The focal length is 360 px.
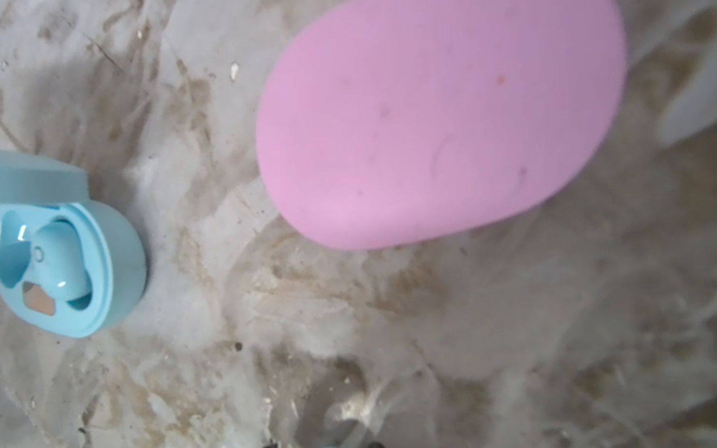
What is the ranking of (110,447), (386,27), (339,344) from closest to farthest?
(386,27)
(339,344)
(110,447)

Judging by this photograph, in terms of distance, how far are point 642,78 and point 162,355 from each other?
14.0 centimetres

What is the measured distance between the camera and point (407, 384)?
0.090 m

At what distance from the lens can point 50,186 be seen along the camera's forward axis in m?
0.080

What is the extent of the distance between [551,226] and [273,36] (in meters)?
0.078

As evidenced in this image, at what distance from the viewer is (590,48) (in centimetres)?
5.5

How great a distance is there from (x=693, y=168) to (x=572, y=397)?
4.6 cm

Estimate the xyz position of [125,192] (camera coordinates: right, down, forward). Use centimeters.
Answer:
(-7.7, -1.0, 11.3)

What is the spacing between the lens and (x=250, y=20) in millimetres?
98

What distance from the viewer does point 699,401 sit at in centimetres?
7.4

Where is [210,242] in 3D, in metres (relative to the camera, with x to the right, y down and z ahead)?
(-0.045, 0.005, 0.105)

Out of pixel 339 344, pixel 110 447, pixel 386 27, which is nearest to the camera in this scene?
pixel 386 27

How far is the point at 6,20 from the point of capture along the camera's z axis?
12.6 cm

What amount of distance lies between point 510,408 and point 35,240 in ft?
0.420

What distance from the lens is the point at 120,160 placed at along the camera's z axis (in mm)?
114

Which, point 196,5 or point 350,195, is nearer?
point 350,195

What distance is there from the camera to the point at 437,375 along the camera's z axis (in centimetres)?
8.7

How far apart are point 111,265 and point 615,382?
12.4 centimetres

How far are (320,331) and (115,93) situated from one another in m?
0.096

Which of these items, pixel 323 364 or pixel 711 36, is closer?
pixel 711 36

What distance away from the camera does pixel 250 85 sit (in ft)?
0.324

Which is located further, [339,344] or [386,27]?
[339,344]

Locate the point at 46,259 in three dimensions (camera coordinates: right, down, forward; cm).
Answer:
(-8.6, 0.9, 9.1)
